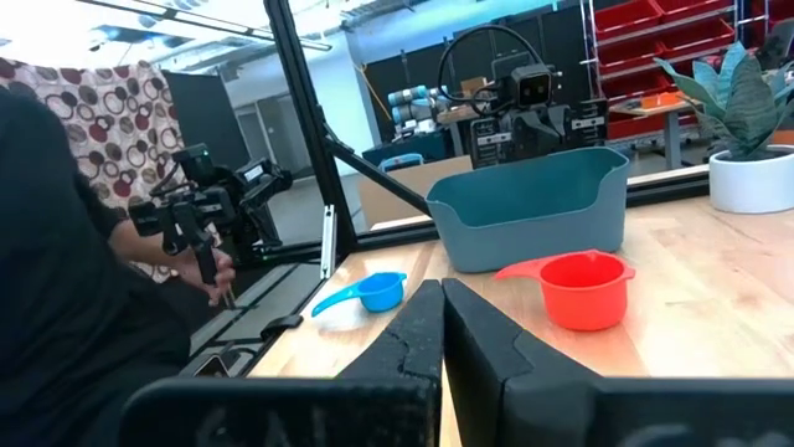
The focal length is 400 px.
the red cup forward offset from fingertips along the approach axis ... 29.7 cm
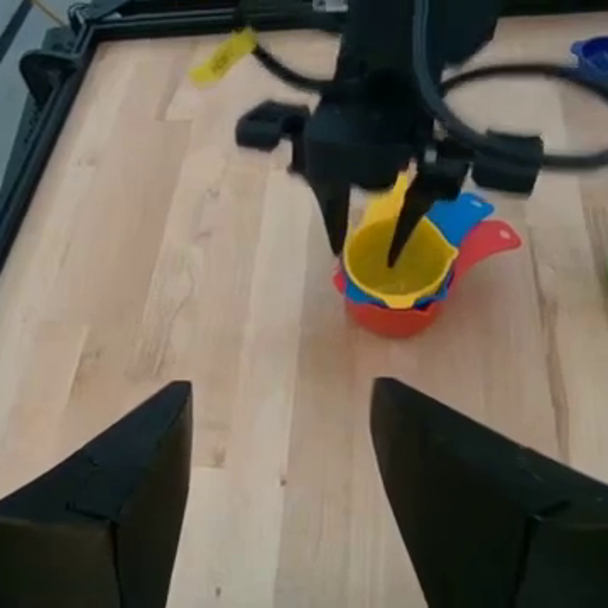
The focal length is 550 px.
the yellow cup forward offset from fingertips along the approach axis ... 31.5 cm
